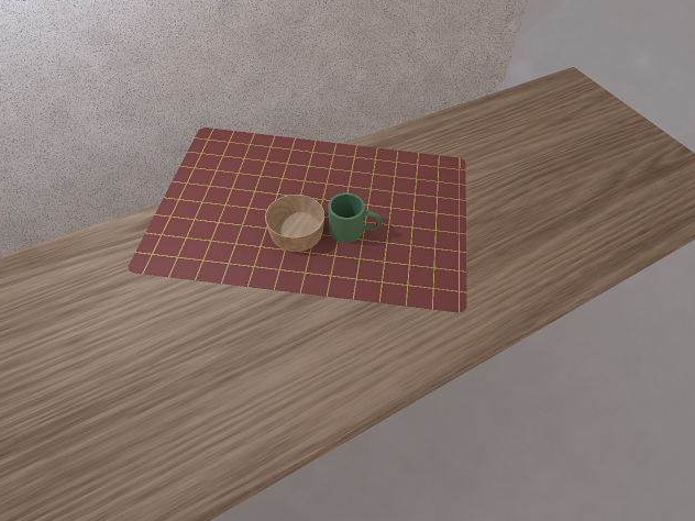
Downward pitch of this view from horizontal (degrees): 53°
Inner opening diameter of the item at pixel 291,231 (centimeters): 11.2 centimetres
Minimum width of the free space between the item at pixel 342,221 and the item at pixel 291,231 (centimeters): 0.8 centimetres
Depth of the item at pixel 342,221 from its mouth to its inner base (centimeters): 7.0 centimetres
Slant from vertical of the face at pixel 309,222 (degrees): 89°
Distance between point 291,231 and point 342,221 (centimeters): 12.1 centimetres
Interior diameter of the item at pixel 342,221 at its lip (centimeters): 6.1 centimetres
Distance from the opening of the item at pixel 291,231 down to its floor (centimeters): 4.5 centimetres
